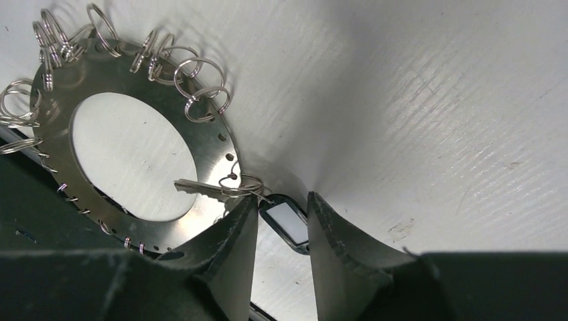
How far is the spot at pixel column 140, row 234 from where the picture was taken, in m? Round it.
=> Somewhere near 0.20m.
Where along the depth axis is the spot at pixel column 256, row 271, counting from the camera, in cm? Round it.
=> Around 19cm.
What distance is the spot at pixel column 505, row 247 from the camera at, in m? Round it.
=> Roughly 0.14m from the viewpoint.
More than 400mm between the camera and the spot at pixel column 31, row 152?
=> No.
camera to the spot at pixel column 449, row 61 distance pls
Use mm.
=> The camera is 113mm from the spot at pixel column 449, row 61.
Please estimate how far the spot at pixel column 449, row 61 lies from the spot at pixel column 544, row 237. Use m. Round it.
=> approx 0.10m
